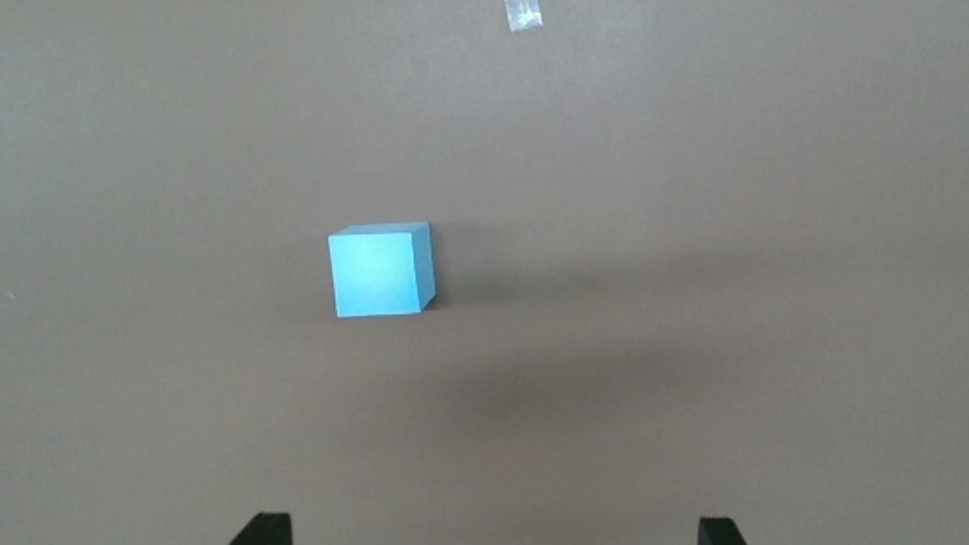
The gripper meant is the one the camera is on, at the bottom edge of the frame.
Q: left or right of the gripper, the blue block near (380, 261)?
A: Left
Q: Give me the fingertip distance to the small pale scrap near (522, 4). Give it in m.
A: Roughly 0.42 metres
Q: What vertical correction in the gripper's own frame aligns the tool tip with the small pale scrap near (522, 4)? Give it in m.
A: 0.23 metres up
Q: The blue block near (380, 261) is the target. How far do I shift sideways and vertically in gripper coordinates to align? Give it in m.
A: 0.10 metres left; 0.04 metres up
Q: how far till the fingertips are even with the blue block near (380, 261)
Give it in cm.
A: Roughly 33 centimetres
